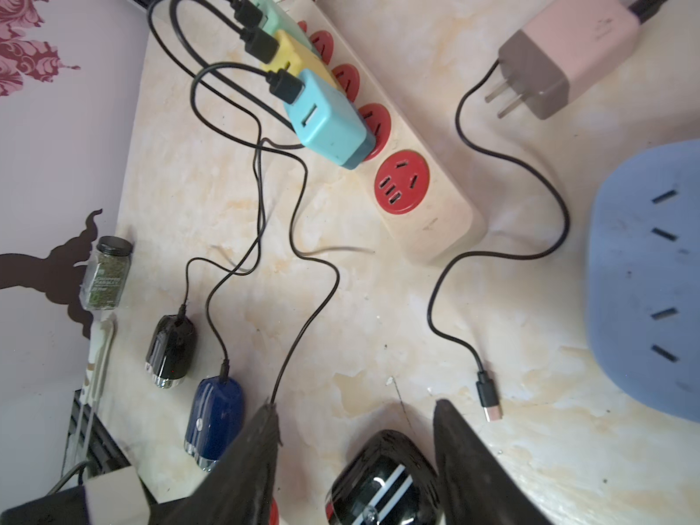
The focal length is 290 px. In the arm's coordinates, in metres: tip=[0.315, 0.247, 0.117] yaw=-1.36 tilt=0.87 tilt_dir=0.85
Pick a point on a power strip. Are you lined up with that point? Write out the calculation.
Power strip: pixel (428, 228)
Spot straight below the gripper: (456, 372)
Gap right in the picture: about -0.002 m
Gap up in the picture: about 0.077 m
Picture right, in the arm's axes = (cos(yaw), sin(yaw)) = (cos(-1.36), sin(-1.36)) = (0.209, -0.978)
Picture up, in the arm's axes = (-sin(yaw), cos(yaw)) = (0.978, 0.209)
Move = gap right * picture right + gap up * picture up = -0.002 * (0.209, -0.978) + 0.077 * (0.978, 0.209) = (0.075, 0.018) m
New position = tip + move = (0.315, 0.247) + (0.075, 0.018) = (0.390, 0.265) m
Length of the move = sqrt(0.075^2 + 0.018^2) = 0.077 m
Lined up (within 0.02 m)? 0.077 >= 0.02, so no
